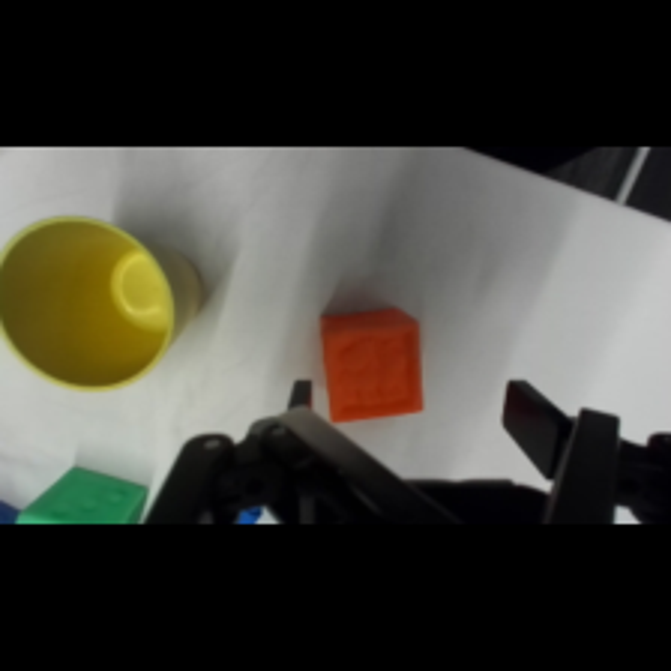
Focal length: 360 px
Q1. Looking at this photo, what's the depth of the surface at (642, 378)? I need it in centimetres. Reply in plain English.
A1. In camera coordinates, the surface at (642, 378) has a depth of 27.2 centimeters.

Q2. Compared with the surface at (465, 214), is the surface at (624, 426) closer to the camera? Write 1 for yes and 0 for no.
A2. 0

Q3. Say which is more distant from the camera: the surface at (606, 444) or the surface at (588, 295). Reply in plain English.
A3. In terms of distance to the camera, between the surface at (606, 444) and the surface at (588, 295) the larger belongs to the surface at (588, 295).

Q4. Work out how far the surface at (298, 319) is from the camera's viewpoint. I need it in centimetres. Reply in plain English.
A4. The z-distance from the camera to the surface at (298, 319) is 24.7 centimeters.

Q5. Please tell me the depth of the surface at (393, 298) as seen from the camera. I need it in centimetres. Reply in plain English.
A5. The z-distance from the camera to the surface at (393, 298) is 24.8 centimeters.

